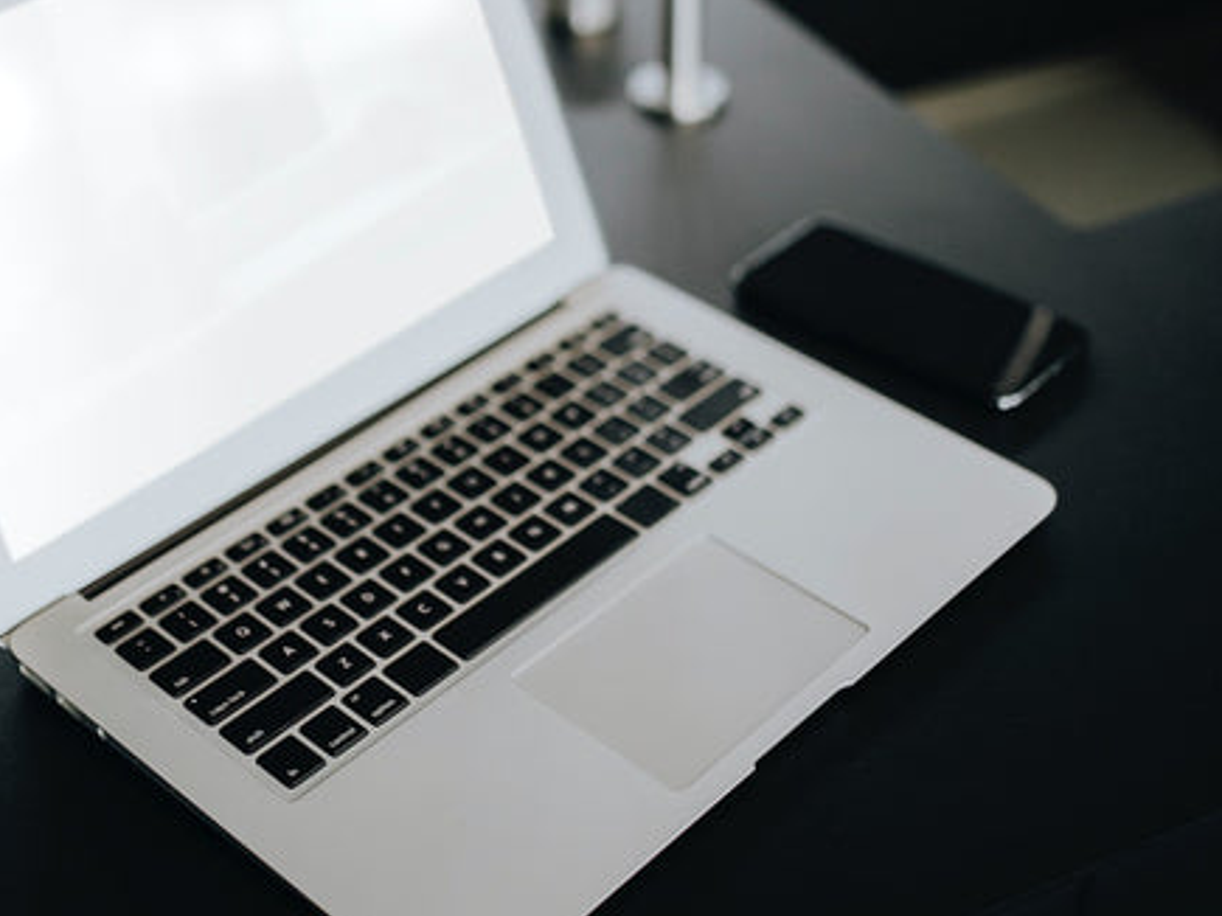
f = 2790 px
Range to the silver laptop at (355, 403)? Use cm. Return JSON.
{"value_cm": 99.5}

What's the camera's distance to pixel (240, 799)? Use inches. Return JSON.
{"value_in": 34.0}

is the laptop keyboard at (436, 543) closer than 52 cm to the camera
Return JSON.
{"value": false}

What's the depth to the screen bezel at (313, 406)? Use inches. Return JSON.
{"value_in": 38.8}

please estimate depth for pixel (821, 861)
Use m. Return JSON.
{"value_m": 0.858}

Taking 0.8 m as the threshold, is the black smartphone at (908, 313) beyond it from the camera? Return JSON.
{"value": true}

